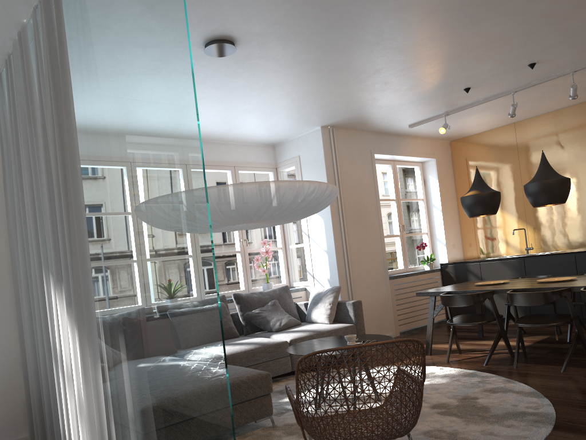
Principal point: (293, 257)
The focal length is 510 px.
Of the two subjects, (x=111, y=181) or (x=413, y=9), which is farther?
(x=413, y=9)

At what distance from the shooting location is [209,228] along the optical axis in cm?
183

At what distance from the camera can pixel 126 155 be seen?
7.66 feet

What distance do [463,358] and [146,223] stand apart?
3.85 m

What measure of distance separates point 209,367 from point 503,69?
446 centimetres

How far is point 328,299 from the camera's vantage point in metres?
5.68

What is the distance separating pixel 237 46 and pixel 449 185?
5130mm

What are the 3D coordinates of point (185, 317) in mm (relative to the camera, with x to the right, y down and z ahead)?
(-428, 235, 2018)

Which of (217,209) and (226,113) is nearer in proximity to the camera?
(217,209)

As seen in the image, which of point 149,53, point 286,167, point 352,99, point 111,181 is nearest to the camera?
point 149,53

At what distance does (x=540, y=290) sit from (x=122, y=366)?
3590 mm

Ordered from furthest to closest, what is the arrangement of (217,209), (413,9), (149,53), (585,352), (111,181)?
1. (585,352)
2. (413,9)
3. (217,209)
4. (111,181)
5. (149,53)

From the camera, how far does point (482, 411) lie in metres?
3.41

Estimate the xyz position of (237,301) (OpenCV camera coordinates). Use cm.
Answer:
(-62, 48, 569)

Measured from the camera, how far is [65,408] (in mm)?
3014

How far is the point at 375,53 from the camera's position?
13.8 ft

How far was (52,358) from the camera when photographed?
3.18 m

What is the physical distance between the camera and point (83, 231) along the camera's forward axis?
2608 mm

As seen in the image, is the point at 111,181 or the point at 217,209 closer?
the point at 111,181

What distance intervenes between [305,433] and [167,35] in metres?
2.52

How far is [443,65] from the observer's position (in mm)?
4659

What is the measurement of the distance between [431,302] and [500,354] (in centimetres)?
84

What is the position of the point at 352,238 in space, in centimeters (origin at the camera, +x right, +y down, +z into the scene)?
(76, -25, 646)
